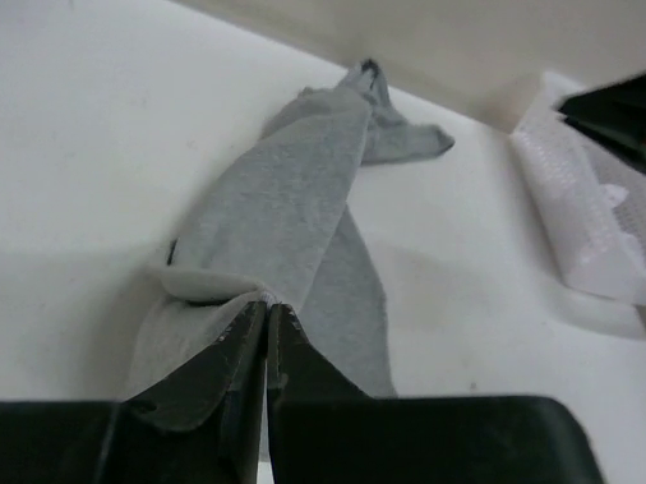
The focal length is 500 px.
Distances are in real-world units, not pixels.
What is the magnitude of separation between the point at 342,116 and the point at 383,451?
20.56 inches

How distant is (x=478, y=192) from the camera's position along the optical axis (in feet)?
2.267

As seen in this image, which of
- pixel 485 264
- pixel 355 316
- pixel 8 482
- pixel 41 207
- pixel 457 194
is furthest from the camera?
pixel 457 194

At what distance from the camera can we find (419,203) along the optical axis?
2.000 feet

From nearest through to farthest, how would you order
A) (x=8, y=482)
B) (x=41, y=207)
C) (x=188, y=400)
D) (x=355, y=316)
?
1. (x=8, y=482)
2. (x=188, y=400)
3. (x=41, y=207)
4. (x=355, y=316)

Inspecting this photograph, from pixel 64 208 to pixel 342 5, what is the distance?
1.418ft

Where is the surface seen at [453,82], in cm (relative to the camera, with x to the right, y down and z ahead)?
(19.2, -23.5, 75.8)

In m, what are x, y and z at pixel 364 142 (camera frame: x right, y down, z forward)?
(0.043, -0.106, 0.543)

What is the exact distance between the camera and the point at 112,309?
35.3 cm

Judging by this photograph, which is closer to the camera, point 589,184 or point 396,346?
point 396,346

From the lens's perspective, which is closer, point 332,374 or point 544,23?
point 332,374

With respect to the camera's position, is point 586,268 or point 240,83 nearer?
point 240,83

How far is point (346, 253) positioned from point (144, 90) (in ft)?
0.831

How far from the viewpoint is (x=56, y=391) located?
1.007ft

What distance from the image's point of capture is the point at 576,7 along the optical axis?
2.212 feet

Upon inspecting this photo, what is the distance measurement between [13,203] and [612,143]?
467mm

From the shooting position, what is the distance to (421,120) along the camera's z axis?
0.711m

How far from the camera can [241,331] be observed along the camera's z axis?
4.49 inches

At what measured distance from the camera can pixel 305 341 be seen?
0.108 meters

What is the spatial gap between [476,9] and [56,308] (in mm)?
606

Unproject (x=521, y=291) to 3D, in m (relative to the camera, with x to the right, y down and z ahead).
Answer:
(0.242, 0.062, 0.627)

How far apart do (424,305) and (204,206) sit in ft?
0.819

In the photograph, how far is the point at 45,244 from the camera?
0.351m
